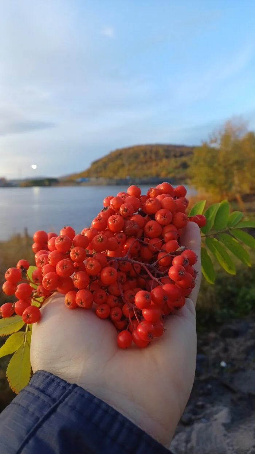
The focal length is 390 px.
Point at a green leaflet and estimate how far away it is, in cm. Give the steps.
Position in the image: (19, 368)
Edges: (15, 392), (25, 342)
Apparent span = √((25 − 15)² + (392 − 342)²) = 51 px
Physical span ≈ 2.9 cm
Depth = focal length × physical span / apparent span = 390 × 2.9 / 51 = 22.2 cm
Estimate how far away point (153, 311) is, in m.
0.189
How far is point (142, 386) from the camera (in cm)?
19.4
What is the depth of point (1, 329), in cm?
22.3
